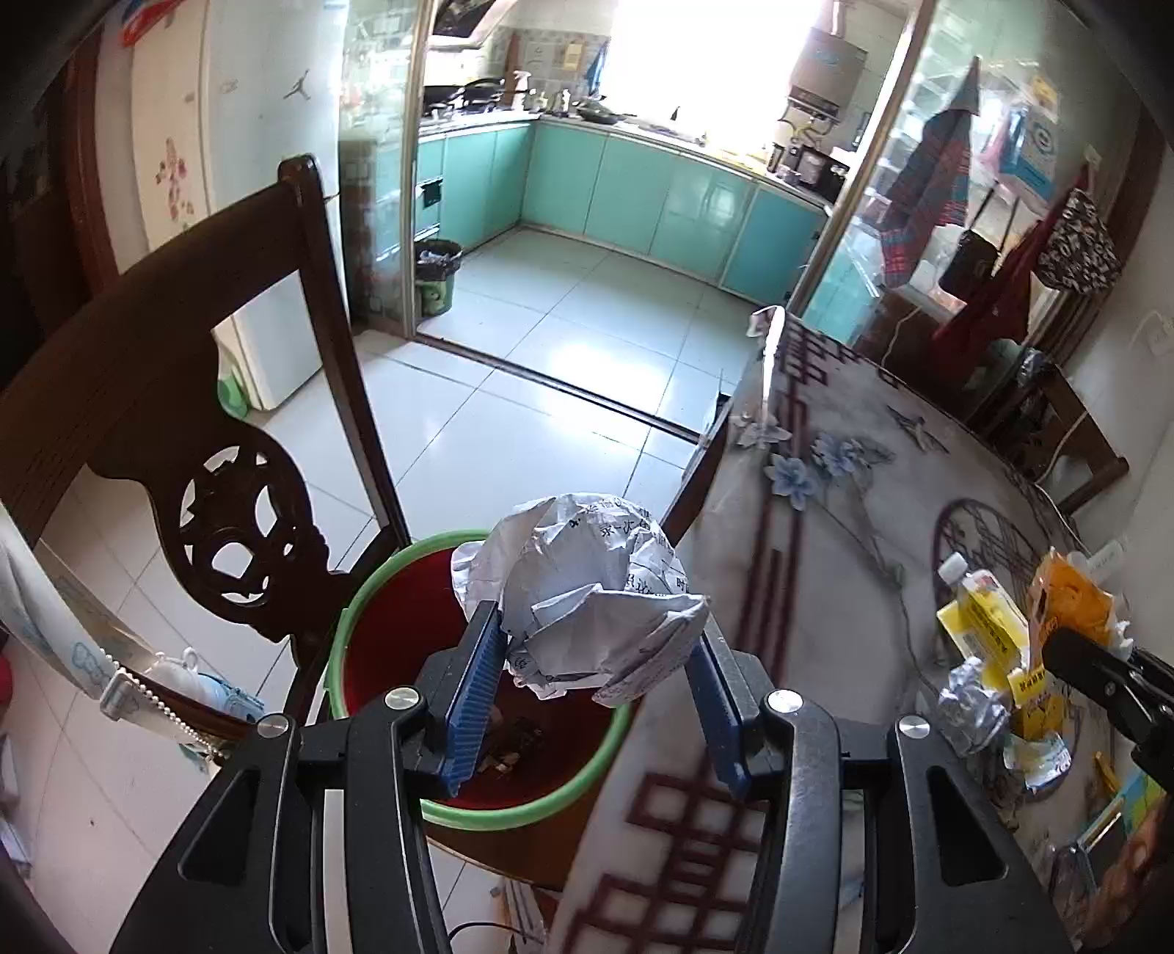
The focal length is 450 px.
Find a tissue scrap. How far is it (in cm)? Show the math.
Position in the image: (588, 581)
Endpoints: (508, 650), (667, 540)
Apparent size = sqrt((667 - 508)^2 + (650 - 540)^2) = 193 px
True size ≈ 4.9 cm
Depth = focal length * true size / apparent size = 450 * 4.9 / 193 = 11.4 cm
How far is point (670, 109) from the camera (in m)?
1.925
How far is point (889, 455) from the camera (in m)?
0.470
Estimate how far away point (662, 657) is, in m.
0.097
